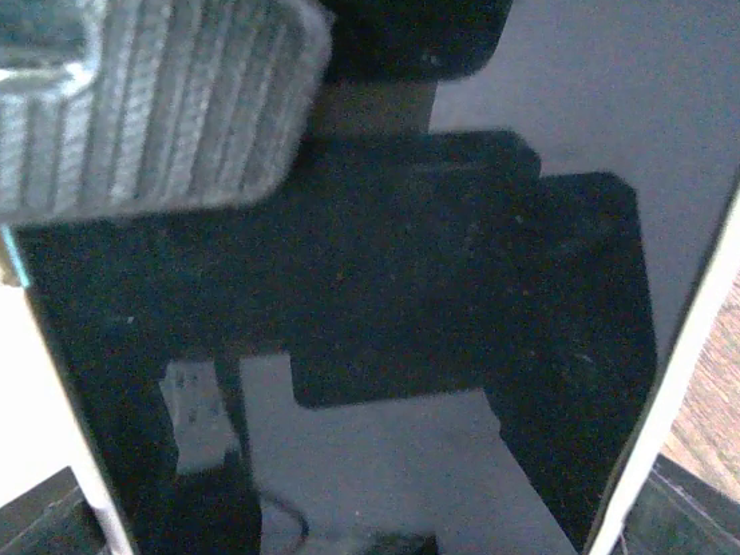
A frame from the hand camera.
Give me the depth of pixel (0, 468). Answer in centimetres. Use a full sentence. In camera coordinates, pixel (0, 468) has a depth of 25.0 centimetres.
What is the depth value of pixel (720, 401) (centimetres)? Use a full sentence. In camera coordinates, pixel (720, 401) has a depth of 25.5 centimetres.
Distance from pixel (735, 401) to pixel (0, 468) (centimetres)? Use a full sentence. Pixel (735, 401) lies at a distance from pixel (0, 468) of about 35.9 centimetres.
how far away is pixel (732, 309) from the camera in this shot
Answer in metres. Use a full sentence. Relative to the camera, pixel (732, 309) sits at a depth of 0.267 metres.
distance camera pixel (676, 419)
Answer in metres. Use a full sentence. The distance between the lens and pixel (676, 419) is 0.254 metres.
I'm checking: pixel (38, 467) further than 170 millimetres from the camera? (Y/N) Y
